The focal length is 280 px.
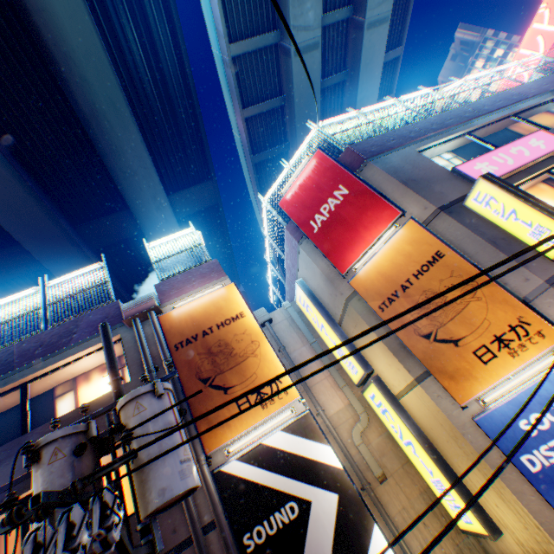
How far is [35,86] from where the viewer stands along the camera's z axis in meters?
14.1

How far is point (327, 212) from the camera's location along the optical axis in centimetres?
987

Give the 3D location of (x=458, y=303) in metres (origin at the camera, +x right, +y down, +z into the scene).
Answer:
(4.60, 0.67, 7.02)

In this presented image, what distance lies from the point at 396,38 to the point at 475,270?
23461mm

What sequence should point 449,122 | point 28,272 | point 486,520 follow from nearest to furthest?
1. point 486,520
2. point 449,122
3. point 28,272

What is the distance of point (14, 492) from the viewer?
3086mm

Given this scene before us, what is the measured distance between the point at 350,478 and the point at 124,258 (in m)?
23.8

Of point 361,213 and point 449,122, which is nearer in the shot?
point 361,213

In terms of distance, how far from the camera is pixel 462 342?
6.85m

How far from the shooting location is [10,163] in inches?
572

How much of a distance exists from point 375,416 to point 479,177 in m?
8.51

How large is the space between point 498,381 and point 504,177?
6.19m

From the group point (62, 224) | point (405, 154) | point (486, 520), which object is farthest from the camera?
point (62, 224)

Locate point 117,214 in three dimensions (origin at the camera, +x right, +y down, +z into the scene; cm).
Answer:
(-1179, -463, 2045)

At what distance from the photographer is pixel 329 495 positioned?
19.7 feet

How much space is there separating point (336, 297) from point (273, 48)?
16854 millimetres

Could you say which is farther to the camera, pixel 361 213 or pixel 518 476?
pixel 361 213

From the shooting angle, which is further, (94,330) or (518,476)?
(94,330)

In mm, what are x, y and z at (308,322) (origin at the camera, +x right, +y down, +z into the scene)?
(1450, 2085, 12711)

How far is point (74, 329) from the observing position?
8891mm

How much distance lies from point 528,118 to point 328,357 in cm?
1367

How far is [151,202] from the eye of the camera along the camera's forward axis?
65.1 feet

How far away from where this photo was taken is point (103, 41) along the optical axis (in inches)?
563
